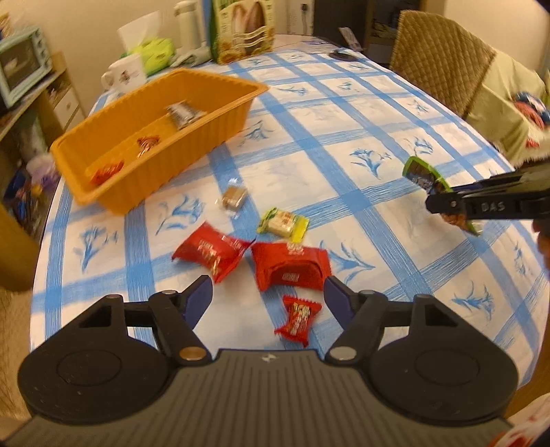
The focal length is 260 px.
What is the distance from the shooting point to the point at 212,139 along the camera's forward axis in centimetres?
31.4

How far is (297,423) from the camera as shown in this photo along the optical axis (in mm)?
38

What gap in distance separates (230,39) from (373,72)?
37.0 cm

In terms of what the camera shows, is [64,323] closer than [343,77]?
Yes

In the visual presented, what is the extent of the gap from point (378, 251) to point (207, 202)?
0.183 meters

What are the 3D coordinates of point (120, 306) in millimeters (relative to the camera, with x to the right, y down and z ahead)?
(-53, 32, 78)

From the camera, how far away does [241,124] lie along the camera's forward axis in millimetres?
346

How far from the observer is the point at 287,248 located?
0.676 ft

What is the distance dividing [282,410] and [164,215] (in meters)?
0.255

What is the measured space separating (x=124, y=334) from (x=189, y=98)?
1.433 feet

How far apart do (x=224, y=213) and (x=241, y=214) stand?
0.019 m

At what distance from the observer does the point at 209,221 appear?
257mm

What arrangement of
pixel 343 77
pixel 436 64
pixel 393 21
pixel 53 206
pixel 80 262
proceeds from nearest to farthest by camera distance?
pixel 80 262 < pixel 53 206 < pixel 343 77 < pixel 436 64 < pixel 393 21

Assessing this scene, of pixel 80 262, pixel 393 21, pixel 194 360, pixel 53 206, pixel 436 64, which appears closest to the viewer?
pixel 194 360

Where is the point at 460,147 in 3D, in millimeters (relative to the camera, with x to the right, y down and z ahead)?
(339, -123, 345)

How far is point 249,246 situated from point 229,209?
2.41 inches

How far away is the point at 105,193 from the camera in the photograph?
0.216 m

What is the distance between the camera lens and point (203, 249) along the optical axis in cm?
20.3

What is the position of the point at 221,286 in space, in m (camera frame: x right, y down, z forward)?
(-0.041, 0.060, 0.213)

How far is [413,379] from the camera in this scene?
1.75 inches

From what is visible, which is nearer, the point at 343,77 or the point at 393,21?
the point at 343,77

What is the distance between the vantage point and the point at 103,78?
45.0 cm

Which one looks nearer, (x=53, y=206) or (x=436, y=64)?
(x=53, y=206)
